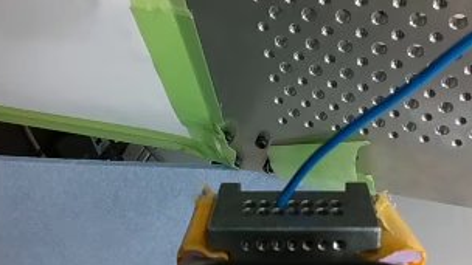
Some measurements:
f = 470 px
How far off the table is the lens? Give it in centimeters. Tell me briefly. It's 22.0 cm up.
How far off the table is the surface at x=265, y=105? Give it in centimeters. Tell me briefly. It's 0.0 cm up.
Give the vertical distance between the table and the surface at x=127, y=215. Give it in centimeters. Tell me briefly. It's 4.0 cm up.
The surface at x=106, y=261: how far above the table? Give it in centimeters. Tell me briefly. It's 6.3 cm up.
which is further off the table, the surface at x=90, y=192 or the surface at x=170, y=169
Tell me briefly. The surface at x=90, y=192 is higher.
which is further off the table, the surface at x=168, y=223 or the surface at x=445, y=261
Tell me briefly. It's the surface at x=168, y=223.
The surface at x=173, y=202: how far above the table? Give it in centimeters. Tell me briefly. Its height is 2.6 cm.
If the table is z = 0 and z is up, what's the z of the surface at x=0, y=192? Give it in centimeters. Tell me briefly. It's 6.0 cm up.
